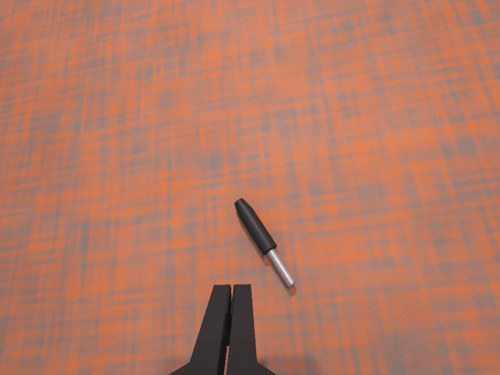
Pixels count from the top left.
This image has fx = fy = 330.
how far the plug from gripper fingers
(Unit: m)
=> 0.037
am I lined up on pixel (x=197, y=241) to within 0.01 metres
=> no
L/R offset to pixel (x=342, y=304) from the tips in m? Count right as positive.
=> 0.045
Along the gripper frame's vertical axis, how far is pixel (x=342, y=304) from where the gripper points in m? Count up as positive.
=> -0.015
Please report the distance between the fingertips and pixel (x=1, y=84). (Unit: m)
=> 0.223
